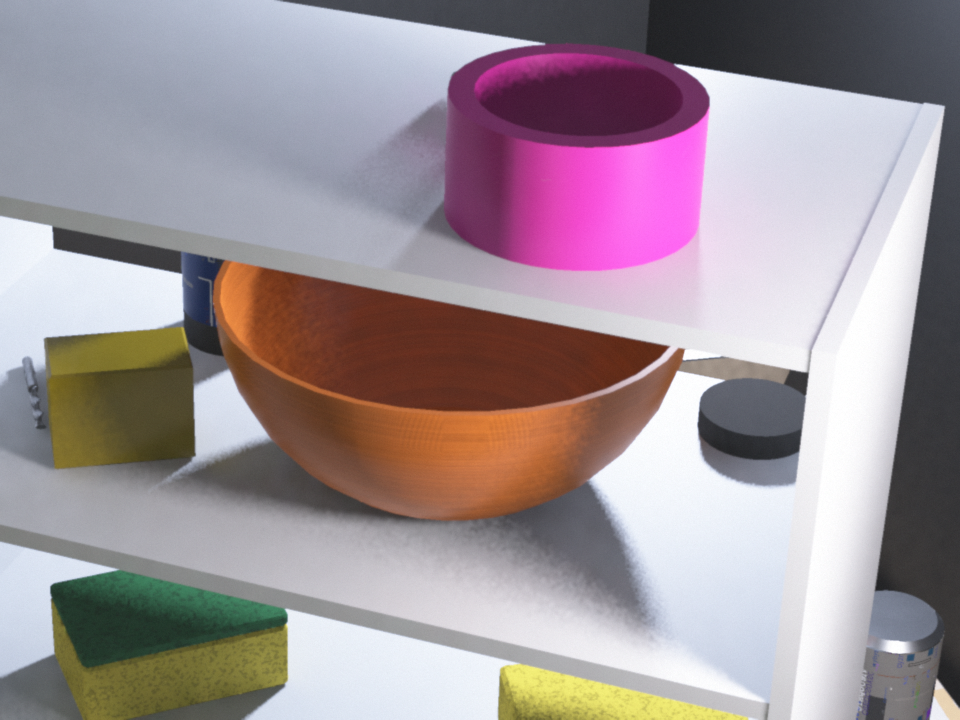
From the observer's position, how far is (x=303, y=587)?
0.913 meters

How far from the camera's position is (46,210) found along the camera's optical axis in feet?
2.832

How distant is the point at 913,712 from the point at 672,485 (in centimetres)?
29.5

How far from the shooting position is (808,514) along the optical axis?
81.6 centimetres

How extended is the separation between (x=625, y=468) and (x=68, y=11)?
0.317 metres

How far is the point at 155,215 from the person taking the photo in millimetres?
857

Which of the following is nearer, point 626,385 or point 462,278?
point 462,278

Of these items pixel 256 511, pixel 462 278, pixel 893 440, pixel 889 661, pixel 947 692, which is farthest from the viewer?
pixel 947 692

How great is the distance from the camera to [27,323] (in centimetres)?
108.9

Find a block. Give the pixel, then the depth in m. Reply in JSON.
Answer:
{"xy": [120, 397], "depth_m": 0.969}

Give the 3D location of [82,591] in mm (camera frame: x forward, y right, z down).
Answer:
(1090, -186, 108)

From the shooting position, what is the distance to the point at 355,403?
2.872 ft

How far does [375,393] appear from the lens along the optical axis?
102.8 centimetres

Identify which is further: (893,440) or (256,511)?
(893,440)

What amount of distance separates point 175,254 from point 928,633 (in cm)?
74.6

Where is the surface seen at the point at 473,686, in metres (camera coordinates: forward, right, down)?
(1.104, -0.003, 0.154)

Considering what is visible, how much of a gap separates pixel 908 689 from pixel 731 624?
0.329 metres

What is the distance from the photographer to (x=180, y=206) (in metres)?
0.864
